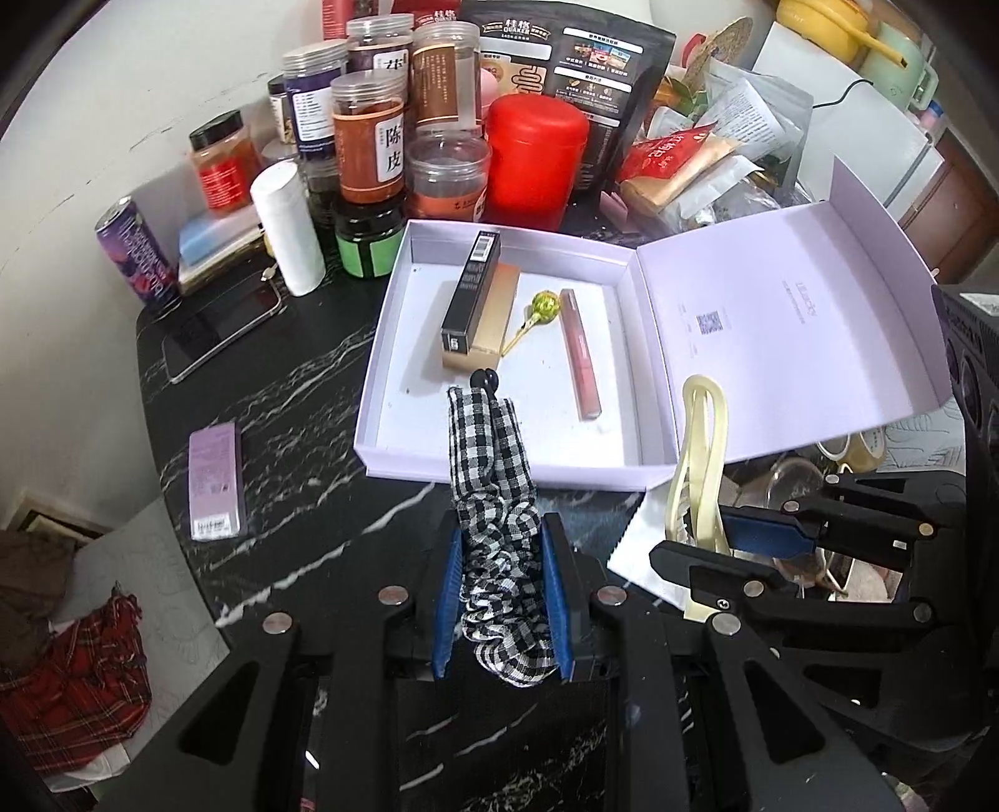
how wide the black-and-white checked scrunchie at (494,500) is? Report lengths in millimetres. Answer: 24 millimetres
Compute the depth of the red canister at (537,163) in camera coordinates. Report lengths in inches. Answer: 11.7 inches
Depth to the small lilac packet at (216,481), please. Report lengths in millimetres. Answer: 237 millimetres
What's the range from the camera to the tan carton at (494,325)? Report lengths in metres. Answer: 0.288 metres
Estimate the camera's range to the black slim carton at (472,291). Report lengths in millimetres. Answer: 266 millimetres
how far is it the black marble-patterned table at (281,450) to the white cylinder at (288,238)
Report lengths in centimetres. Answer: 18.1 centimetres
